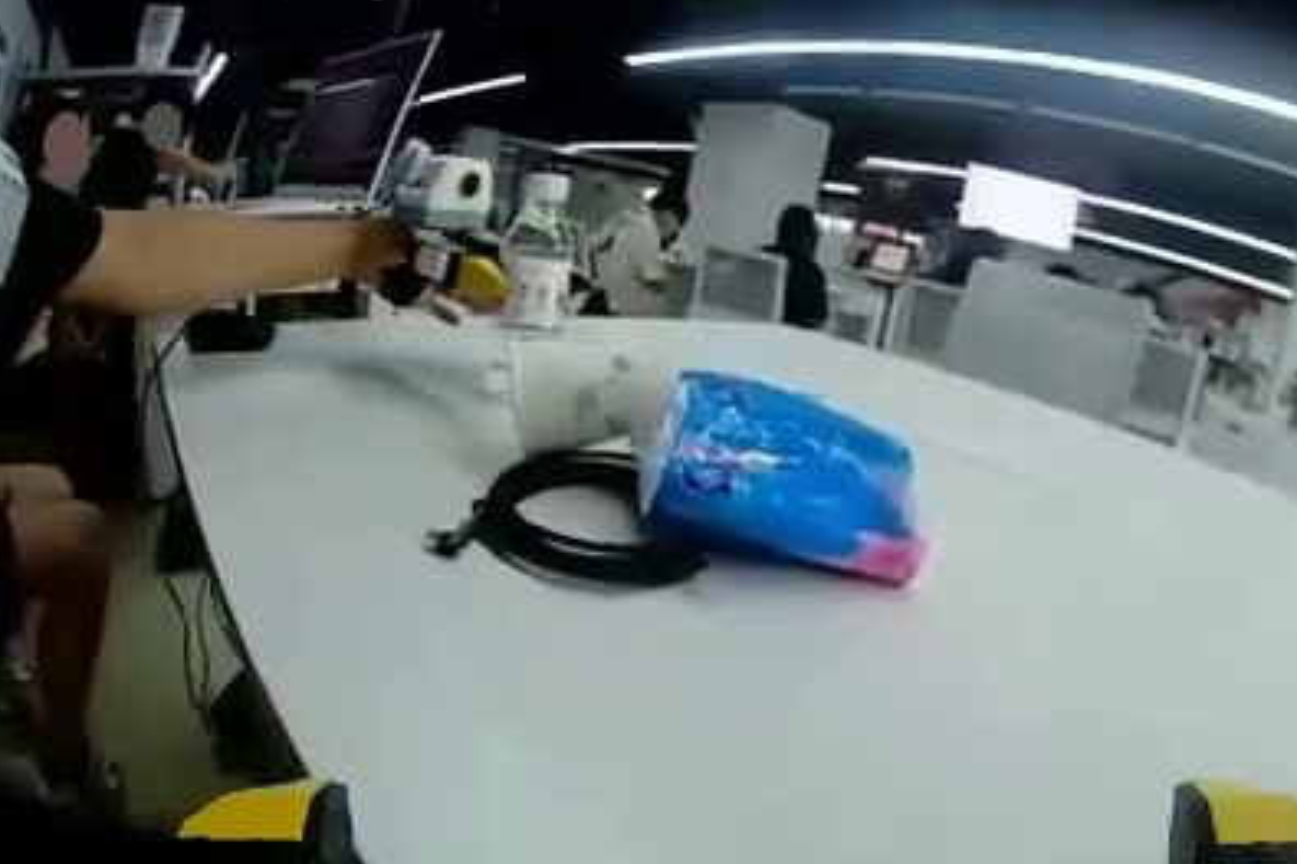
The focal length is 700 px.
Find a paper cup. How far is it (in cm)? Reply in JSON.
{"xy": [586, 392], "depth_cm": 37.1}
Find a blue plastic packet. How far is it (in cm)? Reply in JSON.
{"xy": [753, 464], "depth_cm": 32.3}
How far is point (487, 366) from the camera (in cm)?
62.0
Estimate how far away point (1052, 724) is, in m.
0.24
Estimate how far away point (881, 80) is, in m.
4.83
